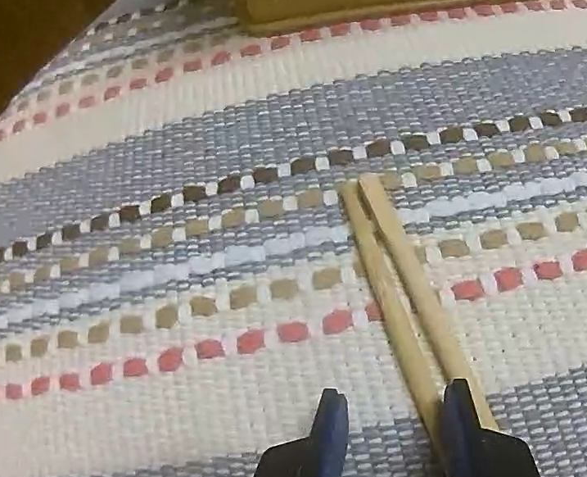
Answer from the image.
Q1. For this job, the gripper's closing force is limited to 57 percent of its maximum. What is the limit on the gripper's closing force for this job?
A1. 57 percent of maximum

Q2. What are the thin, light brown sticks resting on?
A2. The sticks are resting on a striped woven cloth.

Q3. As seen in the photo, which lies farther from the camera: the spot at pixel (345, 24) or the spot at pixel (451, 87)?
A3. the spot at pixel (345, 24)

Q4. Judge whether the spot at pixel (507, 301) lies more than 30 centimeters away from the camera.
A4. nope

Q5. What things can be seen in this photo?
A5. A striped woven cloth, a pair of thin wooden sticks, part of a yellowish-brown object at the top, and two dark gripper fingers.

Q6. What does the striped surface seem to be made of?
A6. Woven fabric

Q7. How far off is the woven striped mat at (152, 228) from whoever took this picture? Report lengths in cm.
A7. 17.2 centimeters

Q8. how far behind the spot at pixel (200, 410), depth-wise, is the spot at pixel (216, 88)? Report lengths in cm.
A8. 6.1 centimeters

